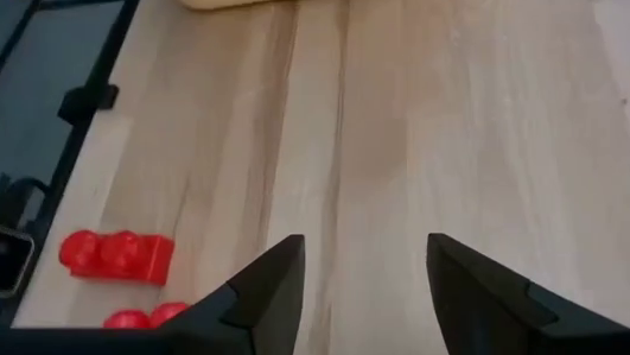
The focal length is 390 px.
Given 5 in, is the surface at (441, 243) nearer the camera than that? yes
Given 8 in, is the surface at (165, 186) nearer the camera than that? no
Given 25 in, is the surface at (108, 221) nearer the camera than that? yes
Given 5.4 in, is the surface at (268, 192) nearer the camera than that? no
